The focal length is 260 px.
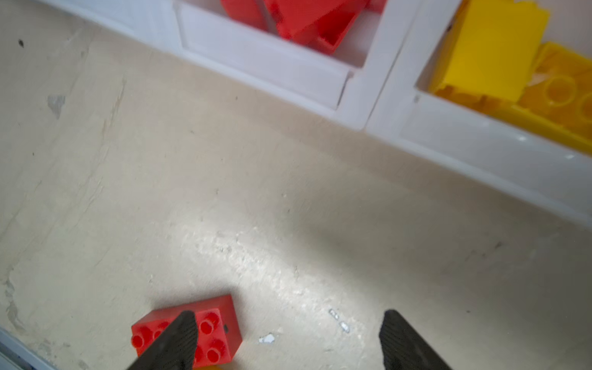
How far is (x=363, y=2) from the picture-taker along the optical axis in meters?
0.13

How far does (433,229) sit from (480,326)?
59mm

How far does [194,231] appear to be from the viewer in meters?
0.18

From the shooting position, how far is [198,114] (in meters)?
0.18

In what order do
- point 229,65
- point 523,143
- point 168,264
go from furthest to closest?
1. point 168,264
2. point 229,65
3. point 523,143

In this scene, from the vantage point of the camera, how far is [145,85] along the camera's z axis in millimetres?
183

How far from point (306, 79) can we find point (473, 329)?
16.4 cm

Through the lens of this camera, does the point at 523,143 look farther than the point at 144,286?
No

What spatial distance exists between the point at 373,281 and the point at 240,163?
111 millimetres

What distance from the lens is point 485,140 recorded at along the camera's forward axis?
4.44 inches

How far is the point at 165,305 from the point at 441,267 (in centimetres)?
18.6

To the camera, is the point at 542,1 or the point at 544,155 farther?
the point at 542,1

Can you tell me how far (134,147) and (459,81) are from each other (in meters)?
0.20

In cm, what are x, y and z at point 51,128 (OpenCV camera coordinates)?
(-19.2, -4.1, 19.6)

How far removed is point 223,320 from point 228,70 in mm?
139

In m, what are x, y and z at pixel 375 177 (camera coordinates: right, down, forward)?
(0.049, -0.004, 0.162)

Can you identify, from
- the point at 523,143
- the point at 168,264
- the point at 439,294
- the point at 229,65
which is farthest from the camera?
the point at 168,264

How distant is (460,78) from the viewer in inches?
4.67

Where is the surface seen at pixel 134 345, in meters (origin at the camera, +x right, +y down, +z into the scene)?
(-0.103, 0.095, 0.163)

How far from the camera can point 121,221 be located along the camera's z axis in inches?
7.43

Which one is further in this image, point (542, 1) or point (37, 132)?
point (37, 132)

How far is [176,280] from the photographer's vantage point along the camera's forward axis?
183mm

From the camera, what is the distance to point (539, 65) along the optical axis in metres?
0.12
